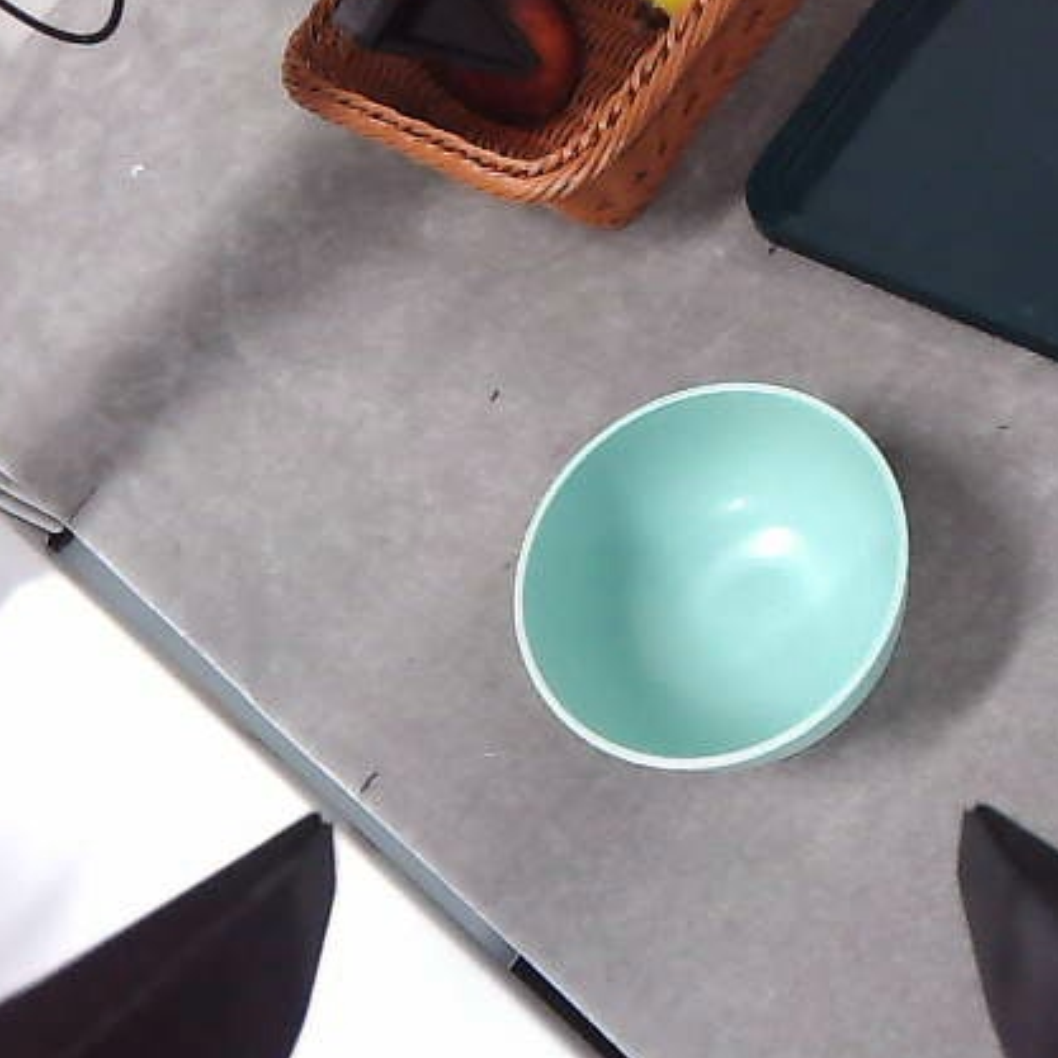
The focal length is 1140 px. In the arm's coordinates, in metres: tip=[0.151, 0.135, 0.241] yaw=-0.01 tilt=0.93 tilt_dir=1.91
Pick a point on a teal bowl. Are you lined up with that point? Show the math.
Teal bowl: at (714, 556)
Where the gripper would land if lowered vertically: (984, 1044)
Offset right in the picture ~ -0.064 m
Offset up in the picture ~ 0.147 m
Picture right, in the arm's axes = (cos(yaw), sin(yaw)) = (cos(-0.01), sin(-0.01)) = (1.000, -0.010)
Picture up, in the arm's axes = (-sin(yaw), cos(yaw)) = (0.010, 1.000)
Move = offset right * picture right + offset up * picture up = -0.064 * (1.000, -0.010) + 0.147 * (0.010, 1.000) = (-0.063, 0.148) m
Goal = tip + move = (0.151, 0.135) + (-0.063, 0.148) = (0.088, 0.283) m
Length of the move = sqrt((-0.063)**2 + 0.148**2) = 0.161 m
Lined up (within 0.02 m)? 0.161 >= 0.02, so no
